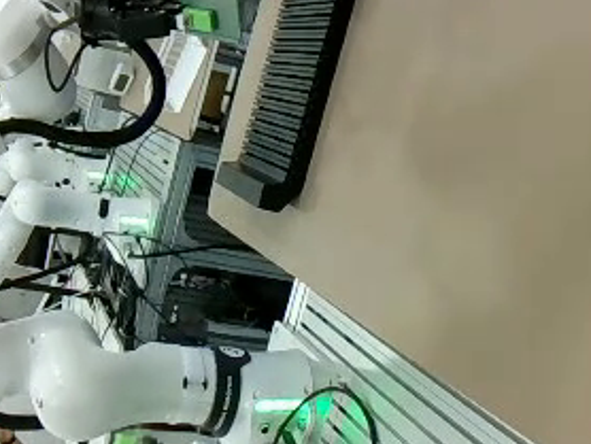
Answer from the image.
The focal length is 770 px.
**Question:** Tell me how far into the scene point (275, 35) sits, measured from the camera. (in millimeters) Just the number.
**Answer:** 1011

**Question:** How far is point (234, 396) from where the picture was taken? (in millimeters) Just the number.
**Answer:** 1036

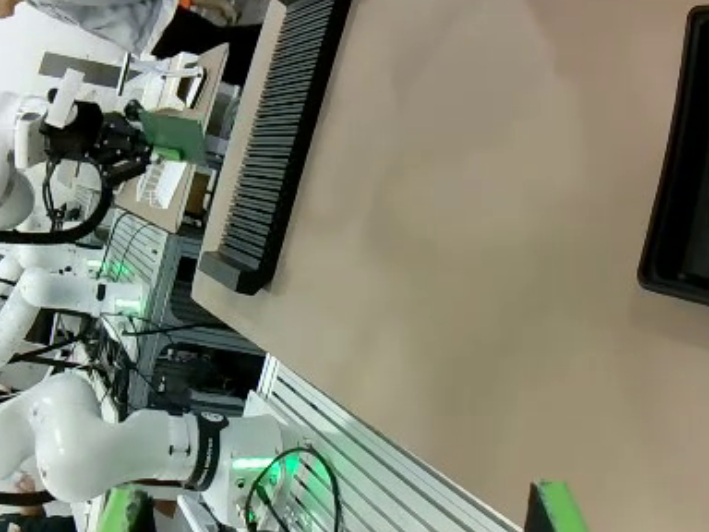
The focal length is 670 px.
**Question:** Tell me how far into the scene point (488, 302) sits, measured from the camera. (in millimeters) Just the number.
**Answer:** 536

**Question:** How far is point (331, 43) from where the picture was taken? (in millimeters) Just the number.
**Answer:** 876

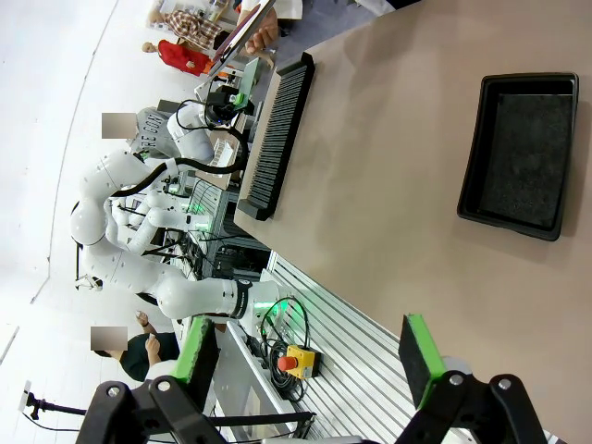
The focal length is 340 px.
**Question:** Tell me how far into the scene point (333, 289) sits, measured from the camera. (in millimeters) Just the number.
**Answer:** 615

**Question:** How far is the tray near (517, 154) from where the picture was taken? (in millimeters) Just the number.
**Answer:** 326

